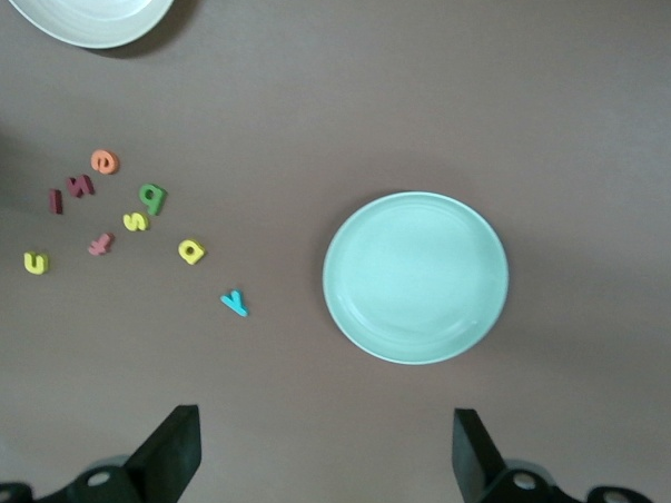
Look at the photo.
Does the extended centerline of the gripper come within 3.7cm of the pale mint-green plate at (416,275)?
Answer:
nope
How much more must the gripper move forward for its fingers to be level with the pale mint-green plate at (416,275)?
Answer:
32.6cm
